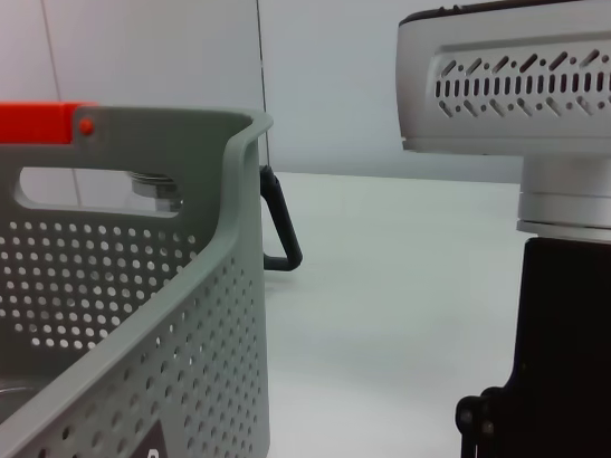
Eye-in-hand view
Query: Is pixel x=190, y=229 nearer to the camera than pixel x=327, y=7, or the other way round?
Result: pixel x=190, y=229
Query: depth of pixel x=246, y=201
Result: 295 mm
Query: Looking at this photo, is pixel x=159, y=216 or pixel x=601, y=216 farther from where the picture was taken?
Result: pixel x=159, y=216
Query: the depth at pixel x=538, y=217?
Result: 230 mm
